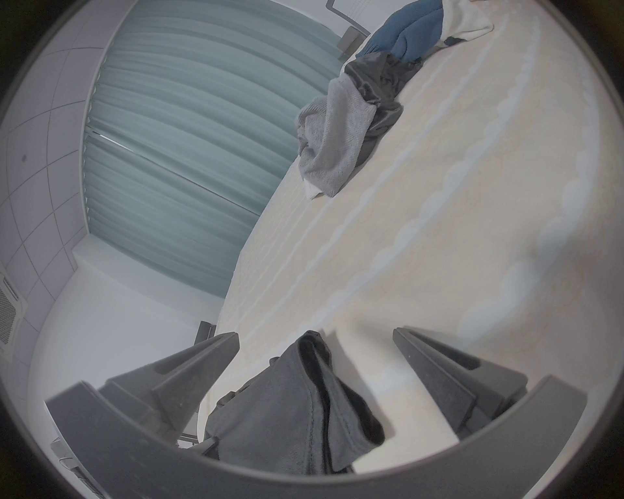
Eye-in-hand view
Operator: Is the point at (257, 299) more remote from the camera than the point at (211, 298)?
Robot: No.
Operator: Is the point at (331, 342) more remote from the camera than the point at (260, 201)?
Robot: No.
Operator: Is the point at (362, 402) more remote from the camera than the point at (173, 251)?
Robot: No.
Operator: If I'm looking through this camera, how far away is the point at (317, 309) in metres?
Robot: About 0.169 meters.
